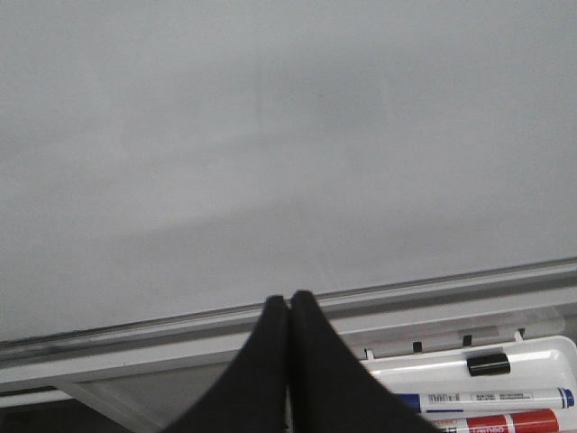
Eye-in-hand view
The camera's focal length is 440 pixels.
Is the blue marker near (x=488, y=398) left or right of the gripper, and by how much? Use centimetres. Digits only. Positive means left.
-15.4

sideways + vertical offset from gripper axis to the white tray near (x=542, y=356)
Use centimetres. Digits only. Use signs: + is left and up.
[-20.1, -16.5]

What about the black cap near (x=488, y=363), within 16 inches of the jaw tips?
yes

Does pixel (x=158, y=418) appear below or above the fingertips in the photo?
below

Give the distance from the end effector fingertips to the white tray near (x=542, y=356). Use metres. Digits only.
0.321

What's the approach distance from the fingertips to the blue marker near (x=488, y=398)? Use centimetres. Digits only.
17.1

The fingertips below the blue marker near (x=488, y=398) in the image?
no

